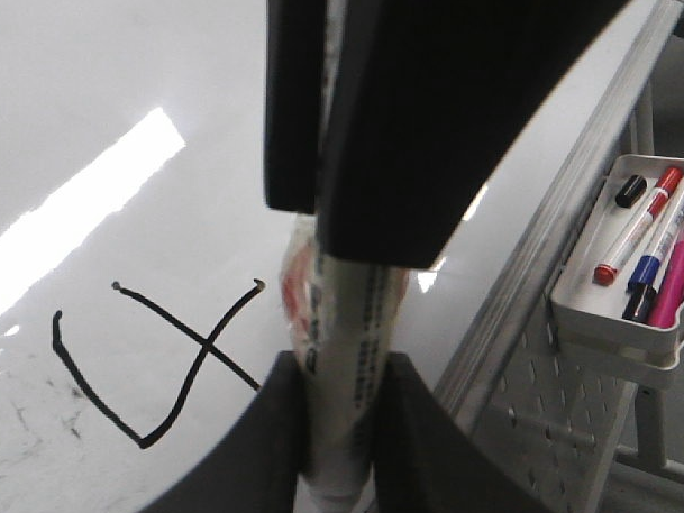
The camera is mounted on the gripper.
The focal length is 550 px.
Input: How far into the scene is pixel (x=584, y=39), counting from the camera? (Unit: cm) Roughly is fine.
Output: 6 cm from the camera.
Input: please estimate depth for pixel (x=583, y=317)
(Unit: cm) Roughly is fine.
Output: Close to 41 cm.
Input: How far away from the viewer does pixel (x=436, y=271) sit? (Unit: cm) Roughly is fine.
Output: Around 25 cm.
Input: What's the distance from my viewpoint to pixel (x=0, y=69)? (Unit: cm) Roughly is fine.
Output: Somewhere near 22 cm.
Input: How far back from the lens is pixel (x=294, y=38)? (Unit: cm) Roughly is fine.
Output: Roughly 9 cm from the viewpoint.
